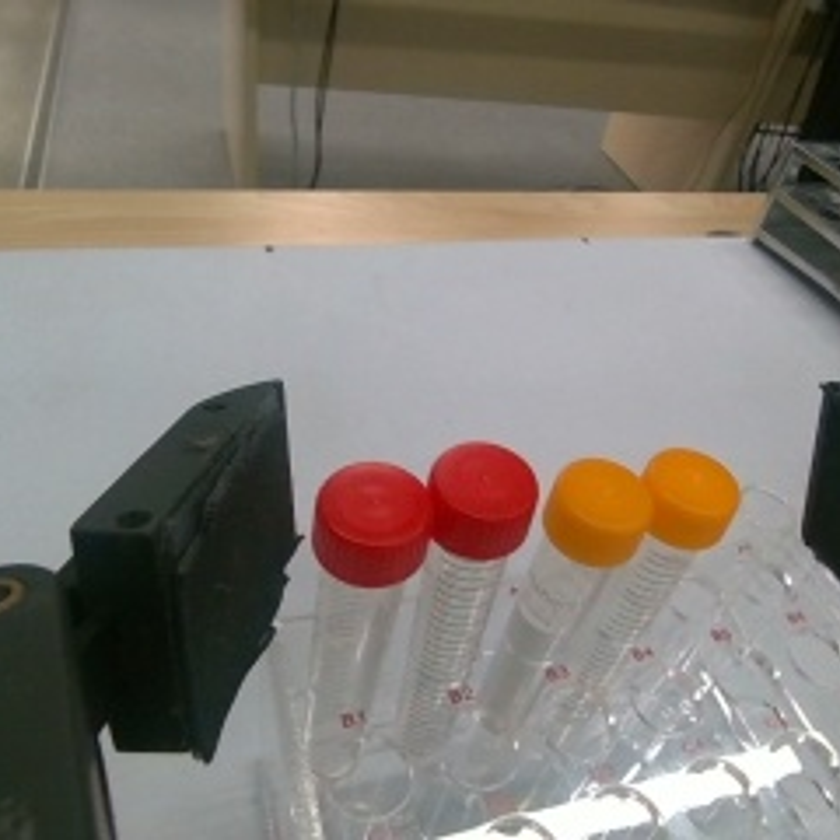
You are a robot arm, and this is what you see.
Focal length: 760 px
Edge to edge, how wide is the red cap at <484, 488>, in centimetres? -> 1.9 centimeters
